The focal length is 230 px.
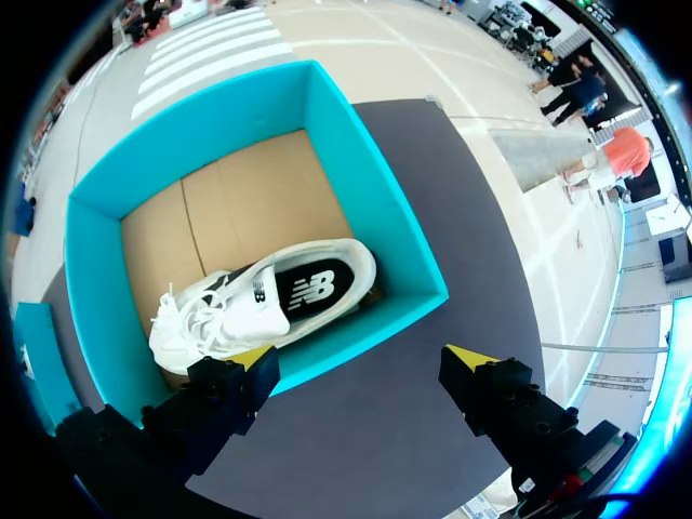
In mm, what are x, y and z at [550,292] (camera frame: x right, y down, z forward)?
(1676, 232, 1486)

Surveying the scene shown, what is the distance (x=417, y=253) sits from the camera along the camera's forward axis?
0.188 m

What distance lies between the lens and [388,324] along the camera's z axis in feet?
0.552

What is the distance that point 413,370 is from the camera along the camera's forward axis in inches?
12.15

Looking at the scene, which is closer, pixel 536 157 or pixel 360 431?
pixel 360 431

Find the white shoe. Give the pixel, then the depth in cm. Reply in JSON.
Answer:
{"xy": [258, 303], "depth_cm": 16.8}

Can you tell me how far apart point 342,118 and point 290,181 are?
13.1cm

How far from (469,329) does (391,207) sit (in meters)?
0.266

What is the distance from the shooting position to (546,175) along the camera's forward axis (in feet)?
5.806

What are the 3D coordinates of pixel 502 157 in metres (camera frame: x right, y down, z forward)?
(1.215, -0.937, 1.523)

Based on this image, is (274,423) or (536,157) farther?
(536,157)

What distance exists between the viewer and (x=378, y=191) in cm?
20.1

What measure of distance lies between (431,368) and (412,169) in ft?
1.064

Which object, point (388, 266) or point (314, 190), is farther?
point (314, 190)

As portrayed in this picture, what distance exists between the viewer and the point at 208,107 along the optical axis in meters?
0.166

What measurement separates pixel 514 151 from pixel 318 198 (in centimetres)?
225.0

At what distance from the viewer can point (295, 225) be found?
288 mm

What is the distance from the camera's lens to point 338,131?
8.42 inches
